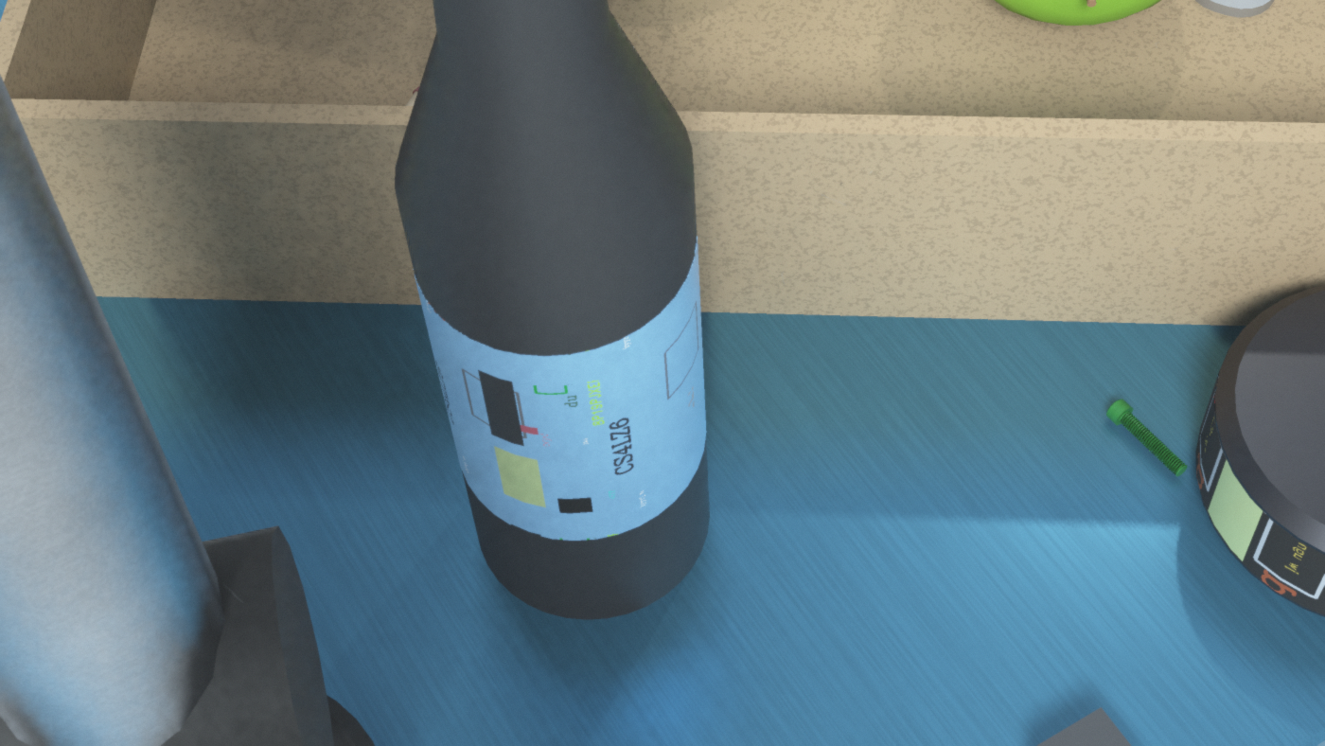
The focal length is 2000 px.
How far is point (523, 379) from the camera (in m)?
0.409
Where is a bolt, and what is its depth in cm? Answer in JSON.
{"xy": [1144, 435], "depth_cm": 51.4}
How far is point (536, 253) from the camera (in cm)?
37.8
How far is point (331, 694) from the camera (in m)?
0.488
